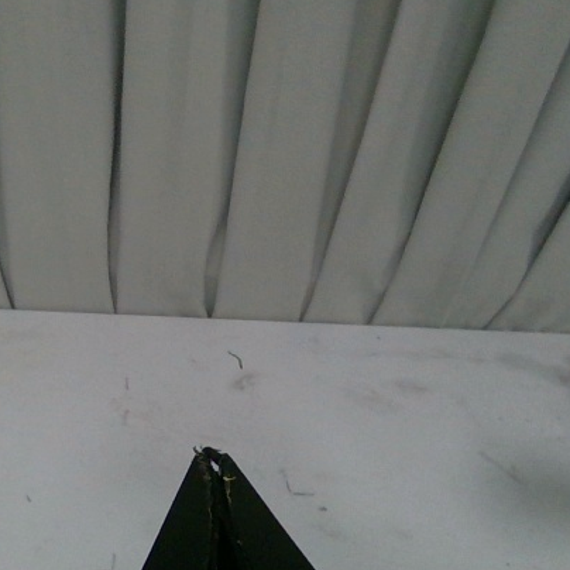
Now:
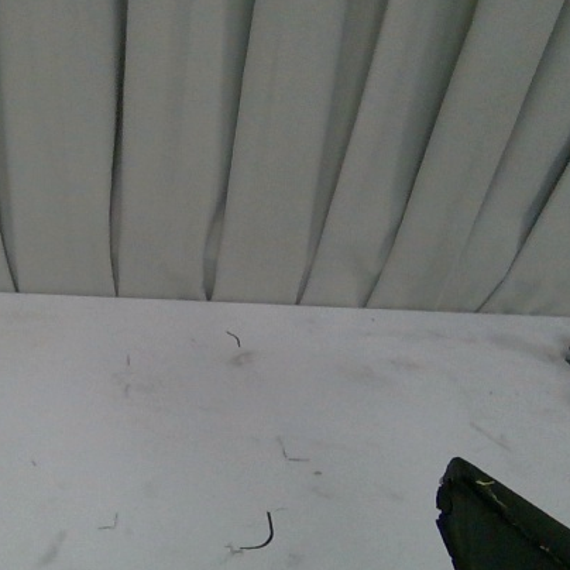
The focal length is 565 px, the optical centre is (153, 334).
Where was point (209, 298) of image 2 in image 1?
[210, 315]
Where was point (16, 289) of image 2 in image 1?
[12, 306]
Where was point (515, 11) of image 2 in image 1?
[531, 25]
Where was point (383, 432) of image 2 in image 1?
[390, 462]
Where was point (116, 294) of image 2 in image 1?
[115, 311]
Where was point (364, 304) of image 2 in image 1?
[369, 320]
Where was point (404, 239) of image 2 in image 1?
[411, 256]
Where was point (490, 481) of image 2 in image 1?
on the gripper
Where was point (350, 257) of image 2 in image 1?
[355, 274]
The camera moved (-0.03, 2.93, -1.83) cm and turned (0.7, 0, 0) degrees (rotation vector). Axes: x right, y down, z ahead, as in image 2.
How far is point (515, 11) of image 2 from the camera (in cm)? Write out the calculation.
Same point in image 1: (531, 25)
Lens distortion: small
Corrected for the turn = (531, 25) rotated by (-0.7, 0, 0) degrees = (529, 34)
Parallax in y = 34 - 11 = 23 px
Pixels from centre = 34 - 334 = -300 px
Depth = (focal length * move down - pixels from centre * move ahead) / parallax = (565 * 2.93 - (-300) * (-1.83)) / 23 = (1655.45 - 549) / 23 = 1106.45 / 23 = 48.1 cm
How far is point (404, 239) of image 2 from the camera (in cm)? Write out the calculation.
Same point in image 1: (411, 256)
Lens distortion: small
Corrected for the turn = (411, 256) rotated by (-0.7, 0, 0) degrees = (411, 263)
Parallax in y = 263 - 239 = 24 px
Pixels from centre = 263 - 334 = -71 px
Depth = (focal length * move down - pixels from centre * move ahead) / parallax = (565 * 2.93 - (-71) * (-1.83)) / 24 = (1655.45 - 129.93) / 24 = 1525.52 / 24 = 63.6 cm
